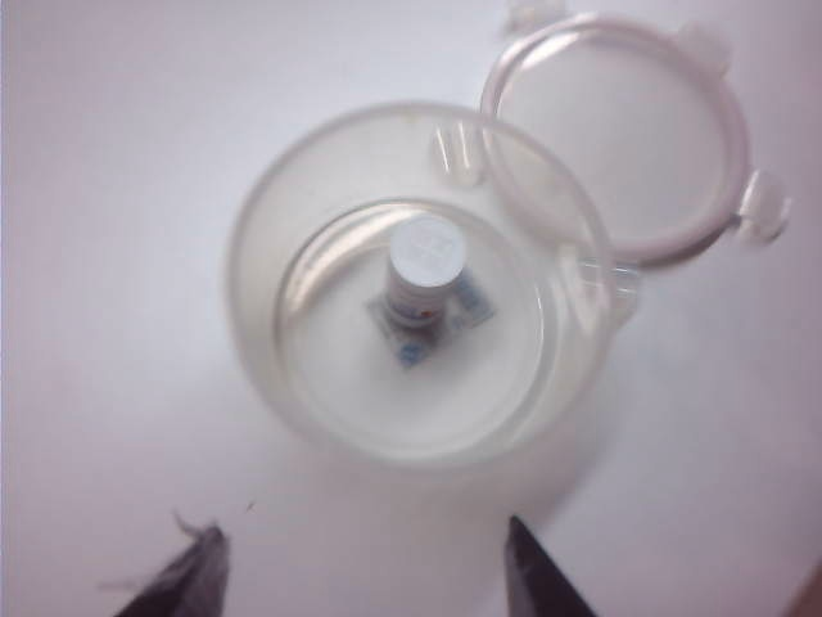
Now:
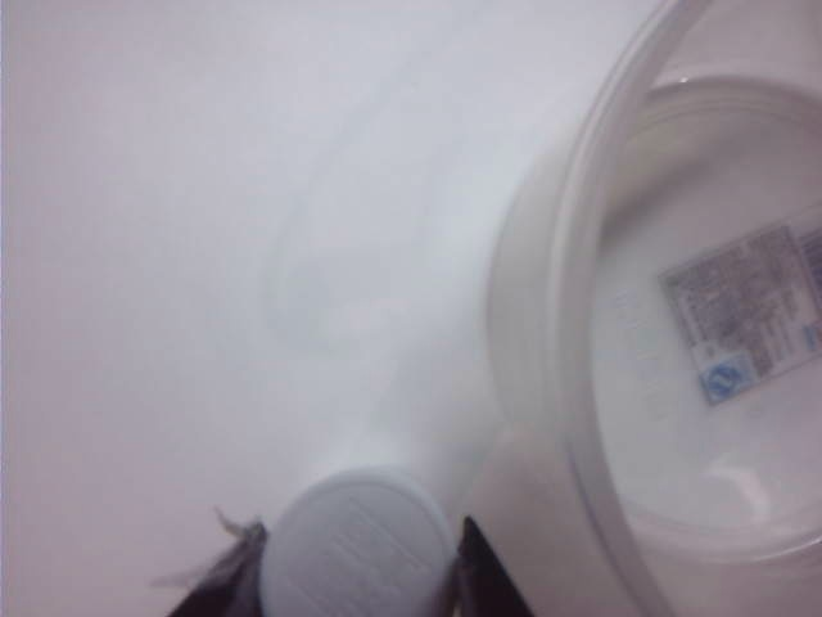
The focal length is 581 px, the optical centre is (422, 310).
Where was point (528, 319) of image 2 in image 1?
[291, 336]
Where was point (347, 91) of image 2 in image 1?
[179, 238]
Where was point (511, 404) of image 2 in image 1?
[287, 384]
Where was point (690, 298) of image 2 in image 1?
[383, 312]
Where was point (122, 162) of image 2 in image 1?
[61, 290]
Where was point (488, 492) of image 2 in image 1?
[280, 437]
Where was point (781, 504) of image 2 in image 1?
[459, 419]
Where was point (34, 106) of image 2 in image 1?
[15, 269]
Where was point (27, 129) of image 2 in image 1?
[12, 281]
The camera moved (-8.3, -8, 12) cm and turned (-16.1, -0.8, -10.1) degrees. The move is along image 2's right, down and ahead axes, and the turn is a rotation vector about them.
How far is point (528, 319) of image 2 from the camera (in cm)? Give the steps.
Match in image 1: (291, 336)
Lens distortion: small
Without the rotation = (291, 336) rotated by (16.1, 0.8, 10.1) degrees = (307, 147)
Shift in x = 307 - 528 = -221 px
Pixels from centre = 307 - 422 = -115 px
Depth = (focal length × move right - pixels from centre × move ahead) / shift = (581 × (-8.3) - (-115) × 12) / (-221) = (-4822.3 - (-1380)) / (-221) = -3442.3 / (-221) = 15.6 cm
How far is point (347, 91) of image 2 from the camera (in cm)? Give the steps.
Match in image 1: (179, 238)
Lens distortion: small
Without the rotation = (179, 238) rotated by (16.1, 0.8, 10.1) degrees = (200, 17)
Shift in x = 200 - 347 = -147 px
Pixels from centre = 200 - 422 = -222 px
Depth = (focal length × move right - pixels from centre × move ahead) / shift = (581 × (-8.3) - (-222) × 12) / (-147) = (-4822.3 - (-2664)) / (-147) = -2158.3 / (-147) = 14.7 cm
